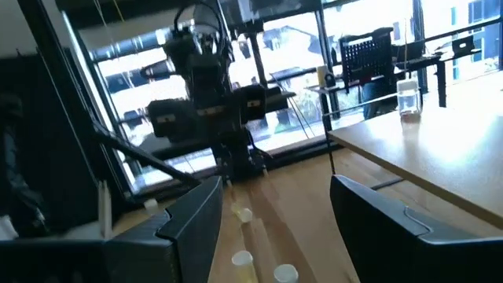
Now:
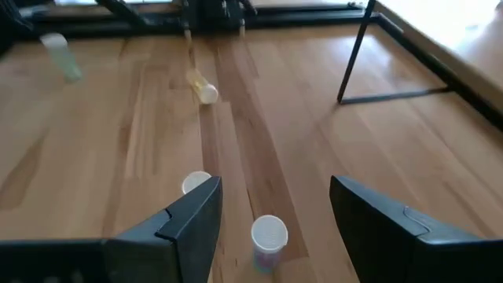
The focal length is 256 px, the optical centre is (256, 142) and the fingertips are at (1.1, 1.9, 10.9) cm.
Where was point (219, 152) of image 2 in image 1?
[257, 246]
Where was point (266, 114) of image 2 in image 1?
[287, 220]
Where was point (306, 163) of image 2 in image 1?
[320, 240]
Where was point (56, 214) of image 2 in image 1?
out of view
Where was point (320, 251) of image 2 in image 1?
out of view
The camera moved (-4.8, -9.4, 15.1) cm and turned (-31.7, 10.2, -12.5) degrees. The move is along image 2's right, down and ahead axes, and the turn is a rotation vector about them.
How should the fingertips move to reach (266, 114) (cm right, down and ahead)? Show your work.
Match in image 1: (287, 220)
Lens distortion: small
Without the rotation = (287, 220) rotated by (31.7, -10.2, 12.5) degrees = (239, 75)
Shift in y = 75 - 114 = -39 px
Pixels from centre = 75 - 142 = -67 px
Depth = (focal length × move down - pixels from centre × move ahead) / shift = (256 × (-9.4) - (-67) × 15.1) / (-39) = (-2406.4 - (-1011.7)) / (-39) = -1394.7 / (-39) = 35.8 cm
Right of the camera = (x - centre x) × depth / focal length = (266 - 256) × 35.8 / 256 = 1.4 cm
Down from the camera = (y - centre y) × depth / focal length = (114 - 142) × 35.8 / 256 = -3.9 cm
From the fingertips = (right, down, depth) - fingertips = (1.4, -3.9, 35.8) - (1.1, 1.9, 10.9) = (0.3, -5.8, 24.9) cm
Would closing now pinch that exact spot? no
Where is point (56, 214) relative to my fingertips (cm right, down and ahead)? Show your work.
Match in image 1: out of view, so can't triangulate
Estimated depth ≈ 25.0 cm
Right of the camera ≈ -19.8 cm
Down from the camera ≈ 7.2 cm
From the fingertips = (right, down, depth) - fingertips = (-19.8, 7.2, 25.0) - (1.1, 1.9, 10.9) = (-20.9, 5.3, 14.1) cm
Would closing now pinch that exact spot? no
